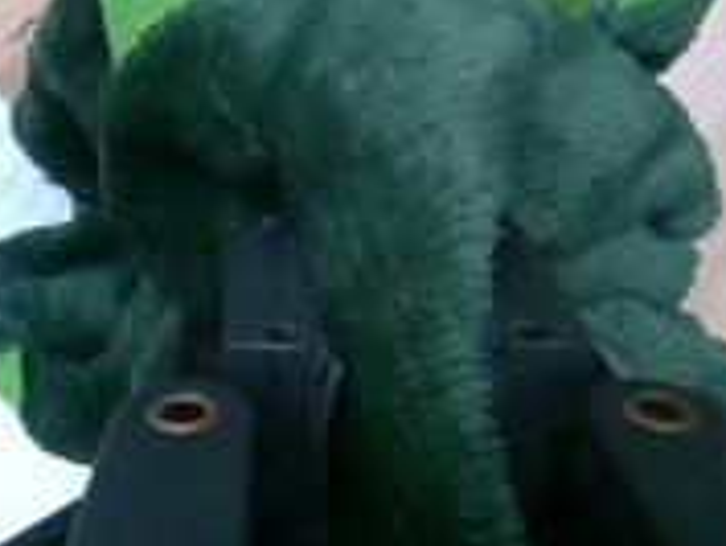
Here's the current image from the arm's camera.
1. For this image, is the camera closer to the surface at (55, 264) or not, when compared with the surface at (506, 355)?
no
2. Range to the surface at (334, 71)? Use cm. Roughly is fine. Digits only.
8
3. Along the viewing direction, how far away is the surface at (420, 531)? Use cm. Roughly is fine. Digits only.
8
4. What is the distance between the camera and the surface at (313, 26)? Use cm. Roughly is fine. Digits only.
8
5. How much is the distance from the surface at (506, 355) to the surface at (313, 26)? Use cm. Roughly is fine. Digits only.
4
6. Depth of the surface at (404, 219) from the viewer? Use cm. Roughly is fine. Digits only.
8
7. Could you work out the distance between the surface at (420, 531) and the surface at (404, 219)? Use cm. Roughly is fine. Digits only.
3
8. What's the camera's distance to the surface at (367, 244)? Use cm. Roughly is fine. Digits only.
8
